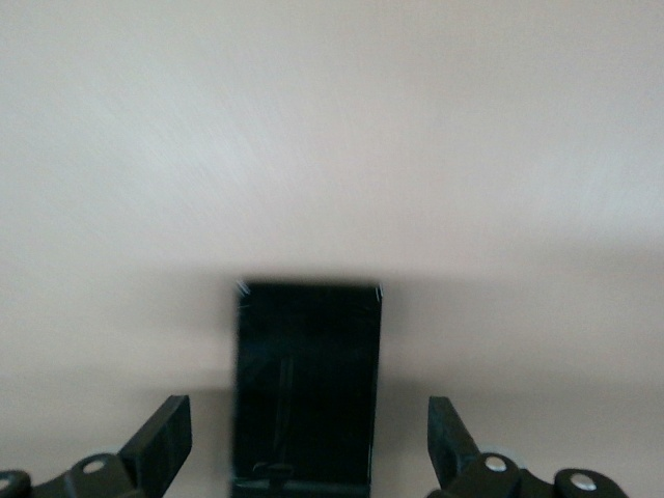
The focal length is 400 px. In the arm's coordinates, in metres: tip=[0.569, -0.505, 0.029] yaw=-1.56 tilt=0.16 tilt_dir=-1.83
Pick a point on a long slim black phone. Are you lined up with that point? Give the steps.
Long slim black phone: at (306, 385)
Going straight down, the gripper lands at: (306, 388)
Gap right in the picture ≈ 0.000 m
Gap up in the picture ≈ 0.001 m
Picture right, in the arm's axes = (cos(yaw), sin(yaw)) = (cos(-1.56), sin(-1.56)) = (0.011, -1.000)
Picture up, in the arm's axes = (-sin(yaw), cos(yaw)) = (1.000, 0.011)
Move = gap right × picture right + gap up × picture up = 0.000 × (0.011, -1.000) + 0.001 × (1.000, 0.011) = (0.001, 0.000) m
Goal = tip + move = (0.569, -0.505) + (0.001, 0.000) = (0.570, -0.505) m
Length of the move = √(0.001² + 0.000²) = 0.001 m
Lined up (within 0.02 m)? 0.001 < 0.02, so yes
